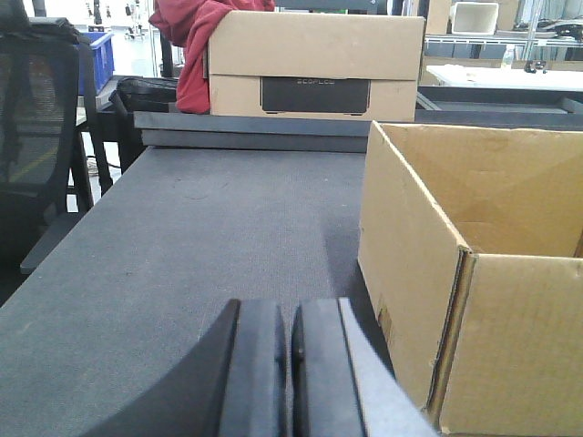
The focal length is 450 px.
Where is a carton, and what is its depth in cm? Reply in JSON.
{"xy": [311, 66], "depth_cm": 96.5}
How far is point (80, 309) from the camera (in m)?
0.51
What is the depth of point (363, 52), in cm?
96.4
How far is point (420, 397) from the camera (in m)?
0.35
